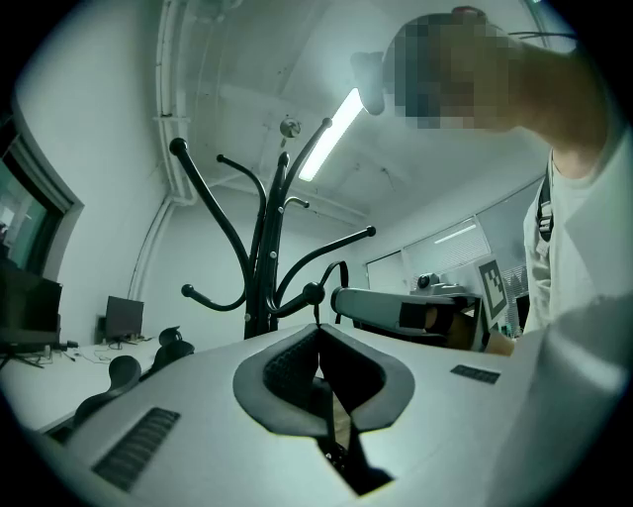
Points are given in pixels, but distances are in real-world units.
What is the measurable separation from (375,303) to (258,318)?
0.162 metres

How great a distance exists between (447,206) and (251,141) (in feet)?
10.770

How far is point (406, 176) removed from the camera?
2.442m

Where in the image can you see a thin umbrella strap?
(316, 313)

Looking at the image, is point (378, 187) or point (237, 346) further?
point (378, 187)

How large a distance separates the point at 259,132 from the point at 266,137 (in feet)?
0.408

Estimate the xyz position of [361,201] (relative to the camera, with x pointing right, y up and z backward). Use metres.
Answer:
(1.002, 1.142, -3.219)

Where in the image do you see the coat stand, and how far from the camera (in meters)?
[260, 256], 0.237 meters

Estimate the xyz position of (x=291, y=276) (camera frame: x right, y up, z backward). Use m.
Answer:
(-0.044, -0.042, -0.247)

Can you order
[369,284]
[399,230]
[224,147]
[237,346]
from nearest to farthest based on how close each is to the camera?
[237,346], [224,147], [399,230], [369,284]

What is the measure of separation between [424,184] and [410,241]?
1125mm

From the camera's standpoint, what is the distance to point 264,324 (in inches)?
7.71

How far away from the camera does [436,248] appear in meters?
2.065

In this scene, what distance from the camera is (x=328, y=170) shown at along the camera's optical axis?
249.3 cm

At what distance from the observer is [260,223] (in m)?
0.272

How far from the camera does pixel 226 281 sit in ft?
6.587

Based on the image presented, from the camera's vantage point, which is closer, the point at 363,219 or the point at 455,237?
the point at 455,237

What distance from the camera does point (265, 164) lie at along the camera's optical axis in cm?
223.9

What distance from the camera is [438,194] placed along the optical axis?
2105 mm
